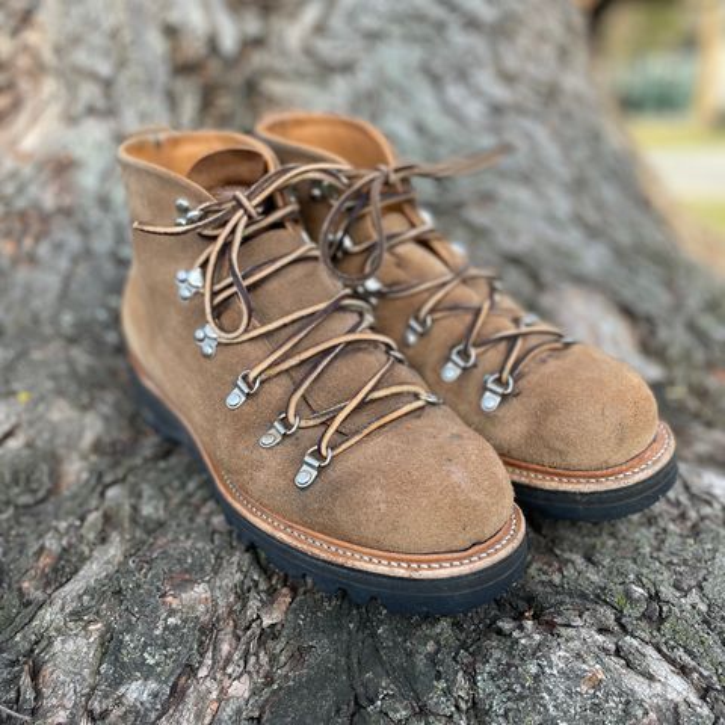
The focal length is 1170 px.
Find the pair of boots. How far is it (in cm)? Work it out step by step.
Position in the image: (364, 367)
Edges: (120, 159), (613, 517)
Apparent span = √((613 − 120)² + (517 − 159)²) = 609 px
True span ≈ 36.4 cm
Depth = focal length × true span / apparent span = 1170 × 36.4 / 609 = 69.9 cm
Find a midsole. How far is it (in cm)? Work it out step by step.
Position in the image: (346, 549)
Edges: (129, 358), (479, 570)
Apparent span = √((479 − 129)² + (570 − 358)²) = 409 px
True span ≈ 22.0 cm
Depth = focal length × true span / apparent span = 1170 × 22.0 / 409 = 62.9 cm
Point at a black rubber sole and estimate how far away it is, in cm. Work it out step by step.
Position in the image: (346, 576)
Edges: (135, 394), (476, 606)
Apparent span = √((476 − 135)² + (606 − 394)²) = 402 px
True span ≈ 21.3 cm
Depth = focal length × true span / apparent span = 1170 × 21.3 / 402 = 62.0 cm
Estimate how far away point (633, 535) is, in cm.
70.0
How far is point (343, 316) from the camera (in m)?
0.706
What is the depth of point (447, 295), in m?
0.759
